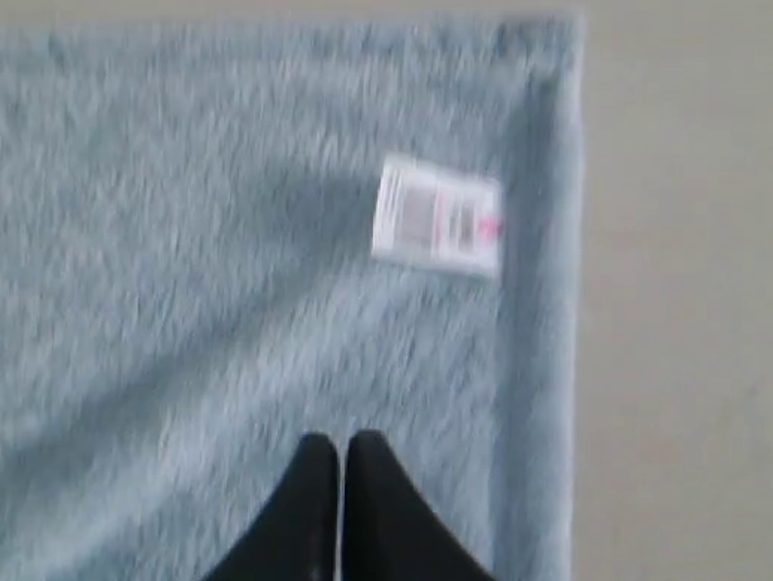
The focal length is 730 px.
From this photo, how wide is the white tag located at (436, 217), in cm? Around 4.0 cm, I'd say.
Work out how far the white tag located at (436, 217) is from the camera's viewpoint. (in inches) About 9.1 in from the camera.
